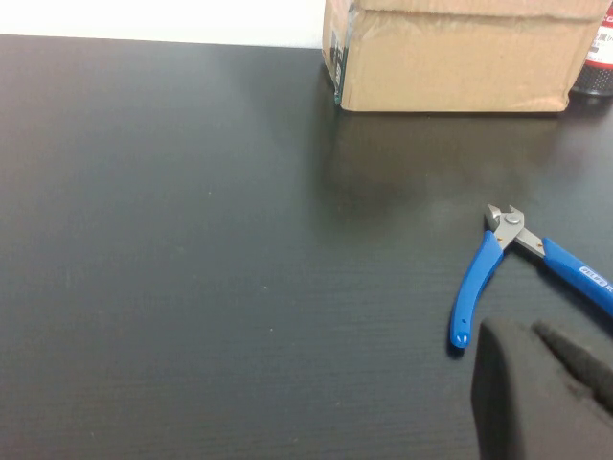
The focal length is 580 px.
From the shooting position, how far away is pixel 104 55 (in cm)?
54.8

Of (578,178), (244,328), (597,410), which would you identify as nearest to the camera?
(597,410)

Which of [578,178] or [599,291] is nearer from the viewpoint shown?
[599,291]

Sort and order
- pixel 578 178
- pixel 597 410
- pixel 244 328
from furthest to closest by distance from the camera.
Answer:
pixel 578 178
pixel 244 328
pixel 597 410

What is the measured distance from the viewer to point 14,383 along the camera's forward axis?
0.257 meters

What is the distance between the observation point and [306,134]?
1.463ft

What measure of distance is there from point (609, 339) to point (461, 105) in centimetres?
25.1

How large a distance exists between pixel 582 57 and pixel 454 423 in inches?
13.61

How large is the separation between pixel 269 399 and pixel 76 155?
243 mm

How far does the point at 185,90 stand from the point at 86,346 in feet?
0.928

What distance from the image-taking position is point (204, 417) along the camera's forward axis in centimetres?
24.8

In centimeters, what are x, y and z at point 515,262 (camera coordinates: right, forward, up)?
(12.5, 34.1, -1.4)

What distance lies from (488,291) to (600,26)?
0.967ft

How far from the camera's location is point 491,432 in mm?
101

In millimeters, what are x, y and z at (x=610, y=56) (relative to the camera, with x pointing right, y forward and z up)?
(261, 495, 154)

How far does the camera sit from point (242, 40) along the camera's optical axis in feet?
1.968

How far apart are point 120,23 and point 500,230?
0.431 meters

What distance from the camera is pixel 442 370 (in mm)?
273

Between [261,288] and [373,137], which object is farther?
[373,137]

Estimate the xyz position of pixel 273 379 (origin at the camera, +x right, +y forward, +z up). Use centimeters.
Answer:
(-1.3, 26.5, -6.5)

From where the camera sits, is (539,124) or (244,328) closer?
(244,328)

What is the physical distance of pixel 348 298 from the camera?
1.008 ft

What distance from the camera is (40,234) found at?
337 mm
